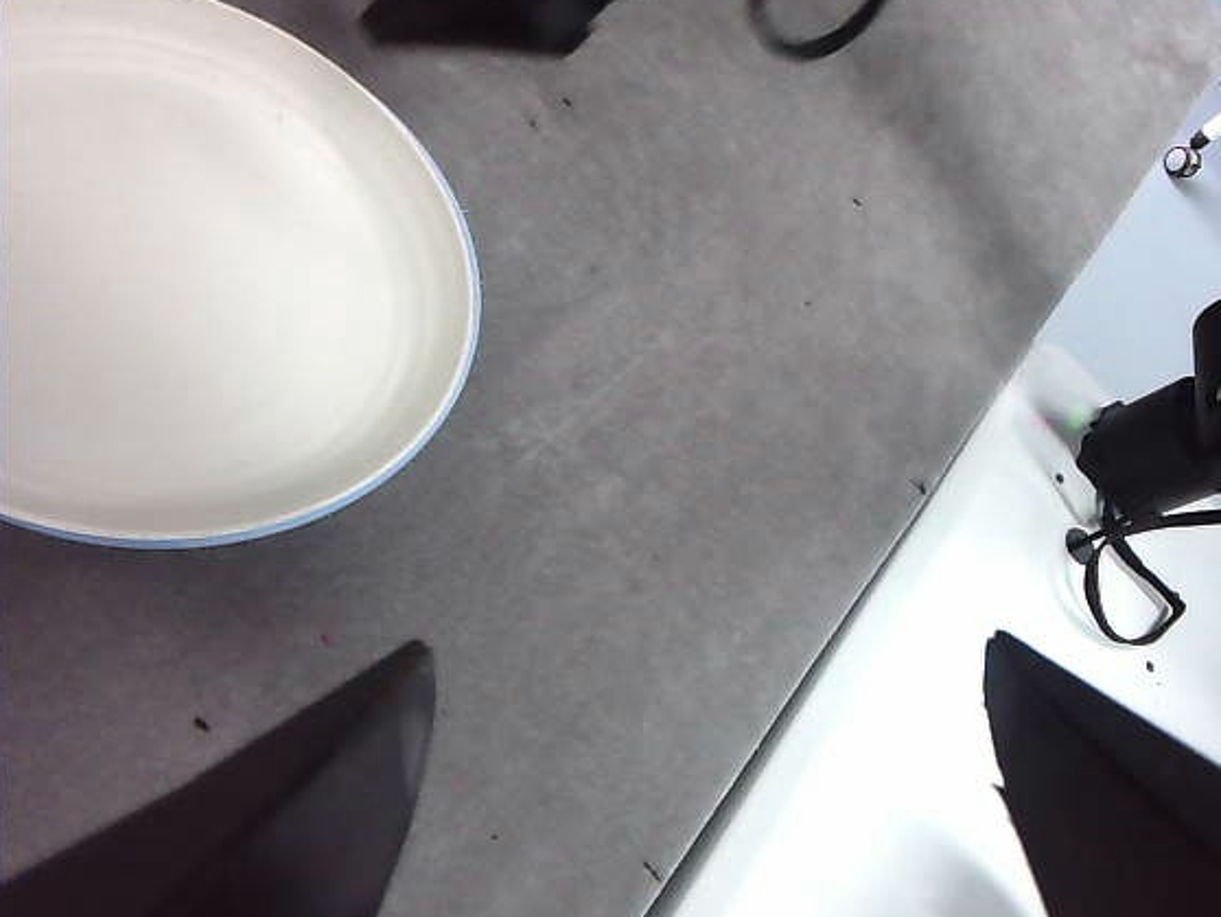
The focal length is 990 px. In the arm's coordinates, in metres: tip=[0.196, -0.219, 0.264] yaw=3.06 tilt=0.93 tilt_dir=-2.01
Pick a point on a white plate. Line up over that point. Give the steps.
White plate: pixel (195, 272)
Where the gripper would land: (391, 843)
Gap right in the image ≈ -0.093 m
Gap up in the image ≈ 0.164 m
Image right, in the arm's axes = (cos(yaw), sin(yaw)) = (cos(3.06), sin(3.06)) = (-0.997, 0.082)
Image up, in the arm's axes = (-sin(yaw), cos(yaw)) = (-0.082, -0.997)
Move = gap right × image right + gap up × image up = -0.093 × (-0.997, 0.082) + 0.164 × (-0.082, -0.997) = (0.079, -0.171) m
Target = tip + move = (0.196, -0.219) + (0.079, -0.171) = (0.275, -0.390) m
Distance to move = √(0.079² + (-0.171)²) = 0.188 m
Lined up to begin with (within 0.02 m)? 0.188 ≥ 0.02, so no
